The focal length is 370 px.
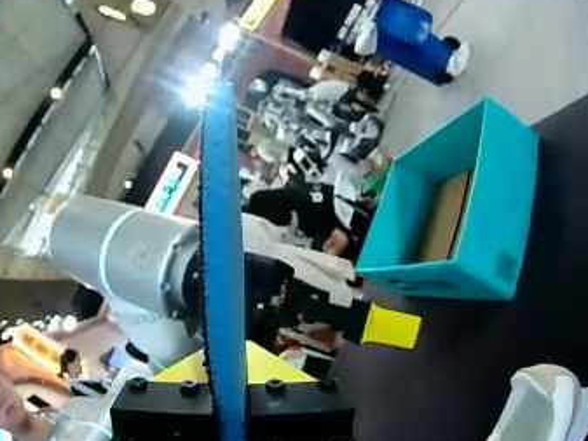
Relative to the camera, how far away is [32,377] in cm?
363.0

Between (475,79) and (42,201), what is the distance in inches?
260.19

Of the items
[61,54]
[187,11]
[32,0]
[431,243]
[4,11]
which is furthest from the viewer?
[187,11]

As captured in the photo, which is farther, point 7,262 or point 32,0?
point 7,262

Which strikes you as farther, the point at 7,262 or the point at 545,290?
the point at 7,262

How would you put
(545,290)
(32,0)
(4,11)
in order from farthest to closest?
(32,0) → (4,11) → (545,290)

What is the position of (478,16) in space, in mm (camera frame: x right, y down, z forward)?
(1755, -1783, 2651)

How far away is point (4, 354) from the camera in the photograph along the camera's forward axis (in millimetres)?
3666

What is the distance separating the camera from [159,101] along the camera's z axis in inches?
252.18

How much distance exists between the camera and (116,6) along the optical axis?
205.68 inches

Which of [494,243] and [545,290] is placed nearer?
[545,290]

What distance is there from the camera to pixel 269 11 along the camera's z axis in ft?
18.957

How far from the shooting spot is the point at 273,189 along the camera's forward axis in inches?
80.49

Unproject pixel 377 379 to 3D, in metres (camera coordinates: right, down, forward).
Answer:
(0.195, 0.347, 0.748)

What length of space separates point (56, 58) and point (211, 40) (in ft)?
9.329

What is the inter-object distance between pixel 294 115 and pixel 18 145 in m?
4.509

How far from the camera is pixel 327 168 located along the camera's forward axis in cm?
509.7

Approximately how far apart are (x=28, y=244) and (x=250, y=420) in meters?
7.066

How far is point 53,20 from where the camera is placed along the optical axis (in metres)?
4.407

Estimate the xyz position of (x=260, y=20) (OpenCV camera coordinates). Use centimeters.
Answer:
(-47.5, -351.7, 576.4)

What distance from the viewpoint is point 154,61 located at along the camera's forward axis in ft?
19.776

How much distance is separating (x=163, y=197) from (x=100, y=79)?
261.2cm

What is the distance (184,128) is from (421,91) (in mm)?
4690
